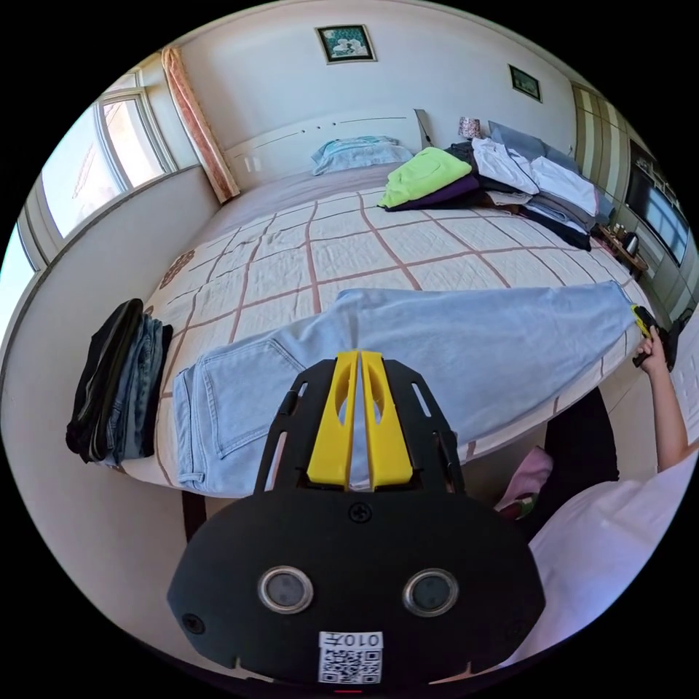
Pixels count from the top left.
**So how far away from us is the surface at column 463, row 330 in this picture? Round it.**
29 centimetres

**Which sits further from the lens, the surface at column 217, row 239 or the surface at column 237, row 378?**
The surface at column 217, row 239

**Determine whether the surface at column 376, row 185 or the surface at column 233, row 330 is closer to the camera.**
The surface at column 233, row 330

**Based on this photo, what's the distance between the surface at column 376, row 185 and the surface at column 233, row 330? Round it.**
107 centimetres

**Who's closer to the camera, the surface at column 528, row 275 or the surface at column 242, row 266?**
The surface at column 528, row 275

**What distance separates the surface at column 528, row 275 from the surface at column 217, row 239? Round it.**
136 centimetres

